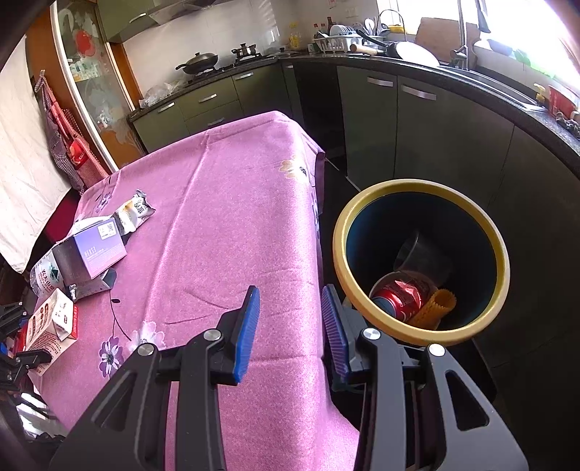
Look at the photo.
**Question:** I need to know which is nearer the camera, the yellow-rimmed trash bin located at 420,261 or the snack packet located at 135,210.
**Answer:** the snack packet

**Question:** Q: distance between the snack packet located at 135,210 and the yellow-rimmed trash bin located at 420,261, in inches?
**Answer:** 16.9 in

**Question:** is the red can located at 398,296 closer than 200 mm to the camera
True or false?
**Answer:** false

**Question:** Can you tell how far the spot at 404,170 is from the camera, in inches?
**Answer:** 28.0 in

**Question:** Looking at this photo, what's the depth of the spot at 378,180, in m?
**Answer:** 0.926 m

